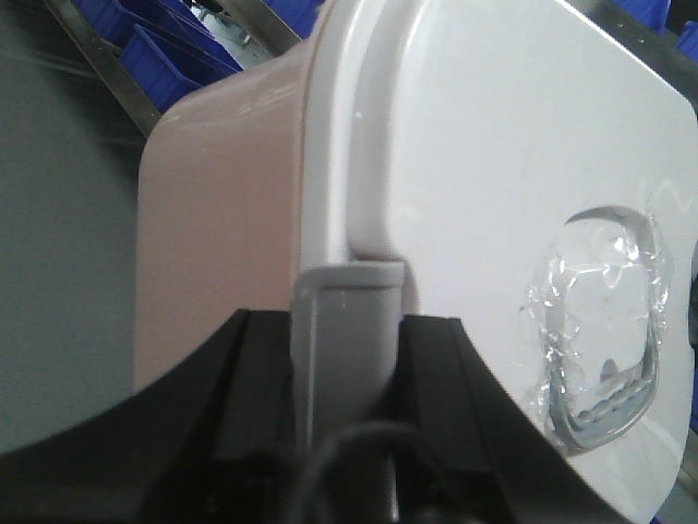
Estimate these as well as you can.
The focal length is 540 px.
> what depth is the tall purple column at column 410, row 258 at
This photo doesn't show any tall purple column.
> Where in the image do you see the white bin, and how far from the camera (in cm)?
column 218, row 206, 18.5cm
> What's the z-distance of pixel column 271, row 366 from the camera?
9.5cm or so.
